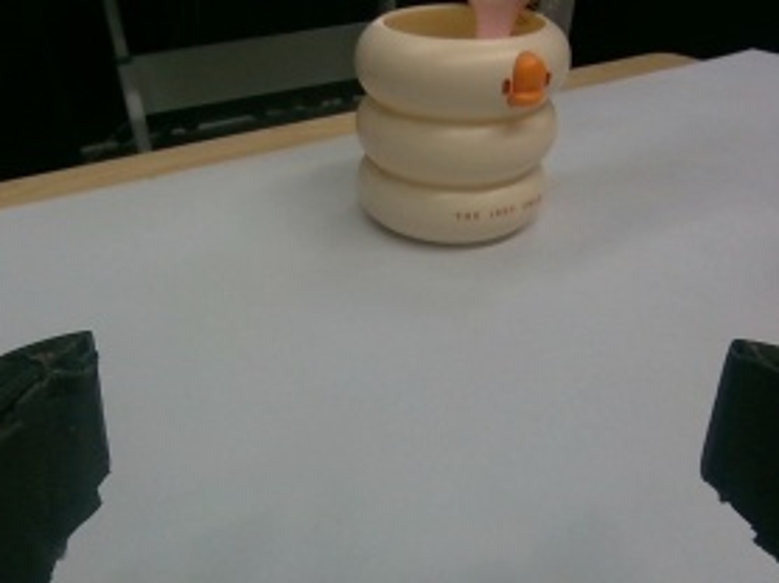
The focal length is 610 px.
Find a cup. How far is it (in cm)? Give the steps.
Location: (458, 124)
Edge pixels: (357, 124), (556, 124)
Size in pixels = 556 - 357 = 199 px
True size ≈ 9.7 cm
Distance from the camera = focal length × true size / size in pixels = 610 × 9.7 / 199 = 29.7 cm
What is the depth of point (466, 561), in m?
0.177
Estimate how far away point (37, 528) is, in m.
0.071
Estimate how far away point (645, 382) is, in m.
0.234
